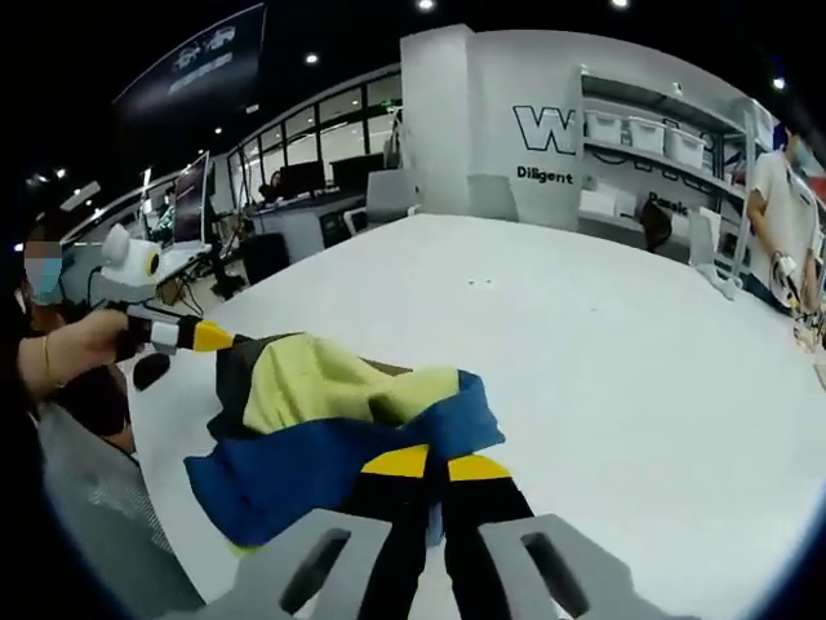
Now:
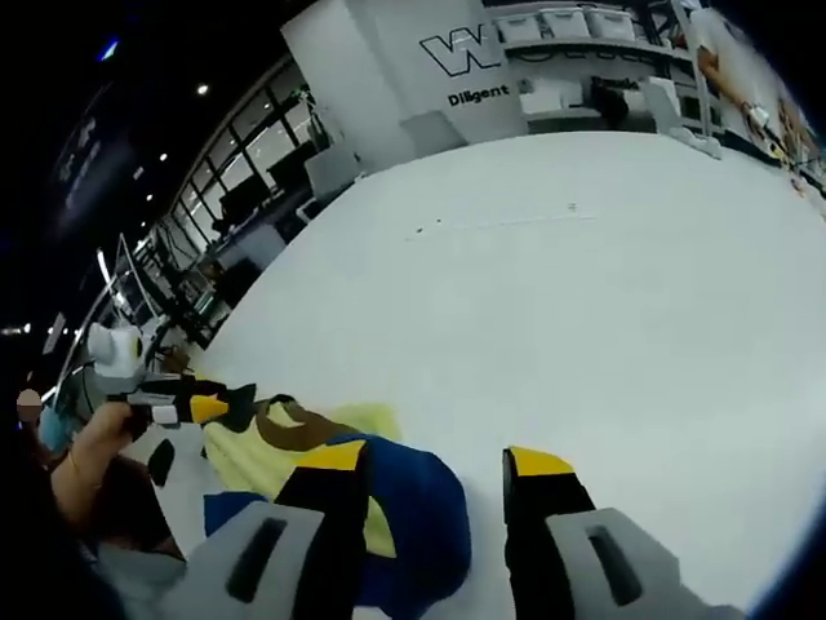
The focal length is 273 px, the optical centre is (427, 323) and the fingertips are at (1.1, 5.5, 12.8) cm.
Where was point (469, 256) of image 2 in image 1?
[502, 316]
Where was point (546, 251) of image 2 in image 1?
[565, 333]
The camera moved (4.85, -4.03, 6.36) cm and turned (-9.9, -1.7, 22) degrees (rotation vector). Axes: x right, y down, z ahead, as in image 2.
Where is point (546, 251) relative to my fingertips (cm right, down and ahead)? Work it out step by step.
Match in image 1: (565, 333)
Lens distortion: too large to triangulate
Estimated depth ≈ 26.8 cm
Right of the camera ≈ 12.8 cm
Down from the camera ≈ -7.8 cm
Offset = (right, down, depth) - fingertips = (12.8, -7.8, 26.8) - (1.1, 5.5, 12.8) = (11.7, -13.3, 14.0) cm
Would the fingertips close on that exact spot? no
